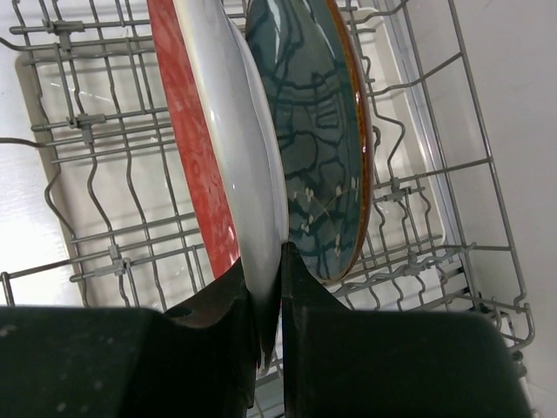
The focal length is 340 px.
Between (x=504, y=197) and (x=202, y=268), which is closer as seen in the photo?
(x=202, y=268)

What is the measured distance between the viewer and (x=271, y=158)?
0.116 meters

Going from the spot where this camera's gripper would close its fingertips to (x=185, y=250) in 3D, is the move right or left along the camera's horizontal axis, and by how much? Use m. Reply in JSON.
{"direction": "left", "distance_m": 0.086}

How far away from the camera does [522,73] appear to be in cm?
35.3

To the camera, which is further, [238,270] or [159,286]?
[159,286]

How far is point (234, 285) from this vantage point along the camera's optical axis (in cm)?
9.4

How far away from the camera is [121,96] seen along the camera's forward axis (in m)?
0.312

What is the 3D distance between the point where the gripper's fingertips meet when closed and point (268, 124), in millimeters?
58

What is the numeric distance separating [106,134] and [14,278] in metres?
0.157

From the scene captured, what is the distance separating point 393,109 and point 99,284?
349 mm

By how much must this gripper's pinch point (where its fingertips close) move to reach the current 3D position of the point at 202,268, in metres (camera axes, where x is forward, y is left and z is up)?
(0.169, 0.072, -0.039)

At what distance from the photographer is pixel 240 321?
0.217 ft

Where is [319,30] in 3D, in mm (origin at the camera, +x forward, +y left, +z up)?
(160, -16, 83)

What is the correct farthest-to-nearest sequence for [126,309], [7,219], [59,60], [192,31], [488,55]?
[488,55]
[7,219]
[59,60]
[192,31]
[126,309]

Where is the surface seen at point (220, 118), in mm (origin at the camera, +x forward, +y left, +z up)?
(93, 18, 24)

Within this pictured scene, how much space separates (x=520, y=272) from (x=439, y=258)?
0.269 feet

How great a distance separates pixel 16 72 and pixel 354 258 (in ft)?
1.058

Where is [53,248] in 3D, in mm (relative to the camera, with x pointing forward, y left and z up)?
(327, 225, -41)

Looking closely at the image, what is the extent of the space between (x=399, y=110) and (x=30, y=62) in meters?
0.365

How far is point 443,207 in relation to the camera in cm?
39.1

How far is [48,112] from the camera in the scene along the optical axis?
292mm

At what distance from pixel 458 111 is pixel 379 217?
7.34 inches

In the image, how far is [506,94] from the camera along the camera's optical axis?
14.73 inches

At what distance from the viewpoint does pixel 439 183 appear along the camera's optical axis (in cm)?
38.9

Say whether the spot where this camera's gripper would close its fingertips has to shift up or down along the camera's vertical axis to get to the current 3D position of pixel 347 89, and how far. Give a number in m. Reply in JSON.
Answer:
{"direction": "up", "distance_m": 0.071}

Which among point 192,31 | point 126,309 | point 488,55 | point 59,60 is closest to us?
point 126,309

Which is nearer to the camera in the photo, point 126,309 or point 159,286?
point 126,309
